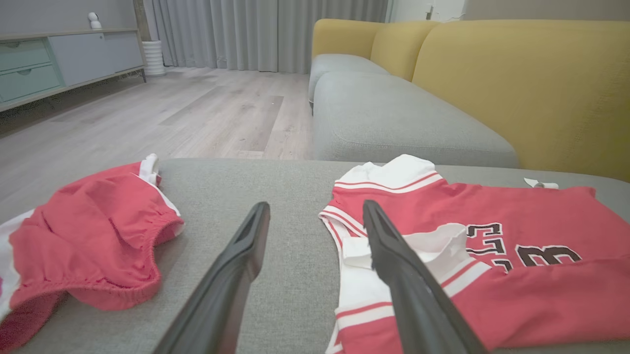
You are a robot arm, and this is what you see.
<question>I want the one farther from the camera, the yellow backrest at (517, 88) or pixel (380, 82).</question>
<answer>Pixel (380, 82) lies farther out.</answer>
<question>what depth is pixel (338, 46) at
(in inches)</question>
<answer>It's 103.0 in away.</answer>
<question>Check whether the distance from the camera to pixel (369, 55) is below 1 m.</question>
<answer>no</answer>
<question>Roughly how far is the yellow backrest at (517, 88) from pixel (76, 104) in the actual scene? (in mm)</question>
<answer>Around 2775 mm.</answer>
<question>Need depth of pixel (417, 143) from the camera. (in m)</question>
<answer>Roughly 0.646 m from the viewpoint.</answer>
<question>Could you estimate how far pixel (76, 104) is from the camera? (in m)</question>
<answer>Roughly 1.806 m from the viewpoint.</answer>
